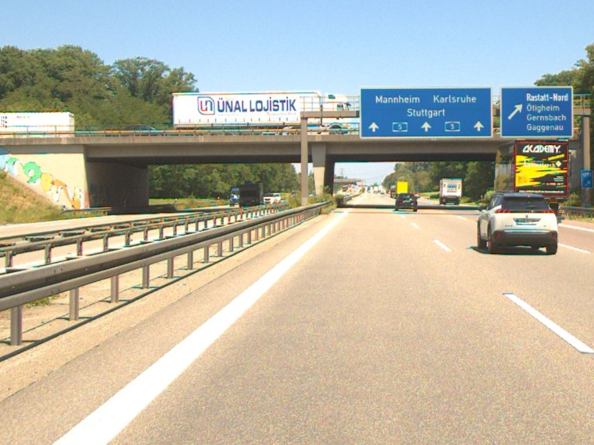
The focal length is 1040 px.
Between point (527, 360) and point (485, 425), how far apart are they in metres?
2.69

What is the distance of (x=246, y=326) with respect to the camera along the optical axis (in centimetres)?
1193

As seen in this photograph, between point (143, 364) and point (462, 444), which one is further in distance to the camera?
point (143, 364)

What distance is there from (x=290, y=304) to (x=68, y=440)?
783 cm

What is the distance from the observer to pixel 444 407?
734 cm

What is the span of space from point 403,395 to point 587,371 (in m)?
1.98

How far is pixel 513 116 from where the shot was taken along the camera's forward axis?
73496mm

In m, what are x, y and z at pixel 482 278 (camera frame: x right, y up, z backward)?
(3.33, -0.97, -18.56)

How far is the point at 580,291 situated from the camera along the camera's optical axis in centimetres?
1623

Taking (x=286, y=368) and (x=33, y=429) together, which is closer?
(x=33, y=429)

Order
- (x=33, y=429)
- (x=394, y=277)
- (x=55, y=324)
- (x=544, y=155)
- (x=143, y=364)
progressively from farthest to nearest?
(x=544, y=155), (x=394, y=277), (x=55, y=324), (x=143, y=364), (x=33, y=429)

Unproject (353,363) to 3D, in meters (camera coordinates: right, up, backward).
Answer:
(0.51, -1.20, -9.37)

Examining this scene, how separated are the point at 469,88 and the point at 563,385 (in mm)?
67151

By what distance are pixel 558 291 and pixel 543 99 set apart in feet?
195

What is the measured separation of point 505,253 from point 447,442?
63.4 ft

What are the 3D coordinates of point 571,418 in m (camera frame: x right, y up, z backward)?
(1.87, -1.28, -7.00)

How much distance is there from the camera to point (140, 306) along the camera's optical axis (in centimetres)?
1422

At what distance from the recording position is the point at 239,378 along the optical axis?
28.5 ft

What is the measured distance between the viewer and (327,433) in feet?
22.0

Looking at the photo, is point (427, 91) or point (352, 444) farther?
point (427, 91)

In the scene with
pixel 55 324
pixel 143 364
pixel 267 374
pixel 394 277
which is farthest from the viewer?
pixel 394 277

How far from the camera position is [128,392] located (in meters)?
8.05

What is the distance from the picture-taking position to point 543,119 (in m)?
73.3
